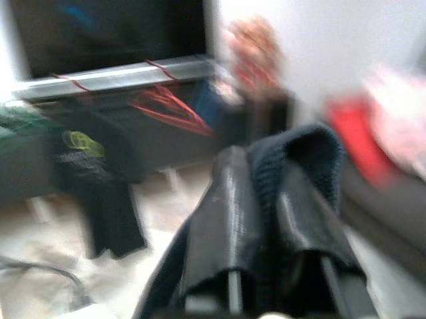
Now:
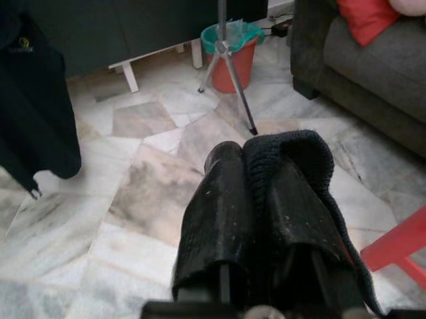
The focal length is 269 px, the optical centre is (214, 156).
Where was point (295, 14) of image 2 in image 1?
hidden
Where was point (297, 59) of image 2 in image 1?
hidden
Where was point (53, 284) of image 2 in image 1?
out of view
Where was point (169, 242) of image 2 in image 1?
out of view
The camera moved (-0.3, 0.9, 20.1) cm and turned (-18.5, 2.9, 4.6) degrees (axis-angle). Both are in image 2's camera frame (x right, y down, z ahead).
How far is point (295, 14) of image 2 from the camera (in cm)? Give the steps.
Match in image 1: hidden, so can't triangulate
Depth ~ 102.0 cm
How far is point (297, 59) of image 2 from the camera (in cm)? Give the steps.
Match in image 1: hidden, so can't triangulate
Depth ~ 111.8 cm
